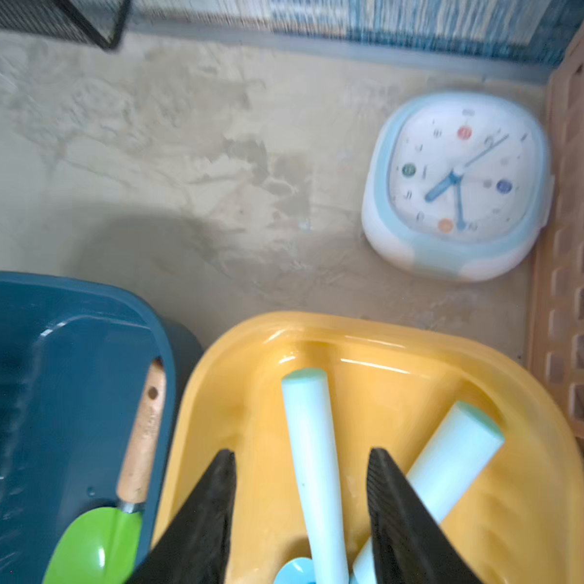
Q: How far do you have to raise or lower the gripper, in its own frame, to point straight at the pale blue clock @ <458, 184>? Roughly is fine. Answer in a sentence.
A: The TCP, moving up or down in the tool frame to center on the pale blue clock @ <458, 184>, needs to go 5 cm up.
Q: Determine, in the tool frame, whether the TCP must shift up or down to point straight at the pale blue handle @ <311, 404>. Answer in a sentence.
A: In the tool frame, pointing straight at the pale blue handle @ <311, 404> requires the gripper to move down.
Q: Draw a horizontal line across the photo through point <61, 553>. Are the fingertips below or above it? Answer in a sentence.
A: In the photo, the fingertips are above point <61, 553>.
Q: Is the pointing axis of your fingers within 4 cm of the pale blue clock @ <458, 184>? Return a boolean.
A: False
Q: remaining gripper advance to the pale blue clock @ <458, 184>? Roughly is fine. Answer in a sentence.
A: Only counting the approach direction, the pale blue clock @ <458, 184> is forward of the fingertip plane by 13 cm.
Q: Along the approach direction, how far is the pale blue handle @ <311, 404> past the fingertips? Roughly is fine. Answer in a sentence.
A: Along where the gripper points, the separation between its tips and the pale blue handle @ <311, 404> is 7 cm.
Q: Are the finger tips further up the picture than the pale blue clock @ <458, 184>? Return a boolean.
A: False.
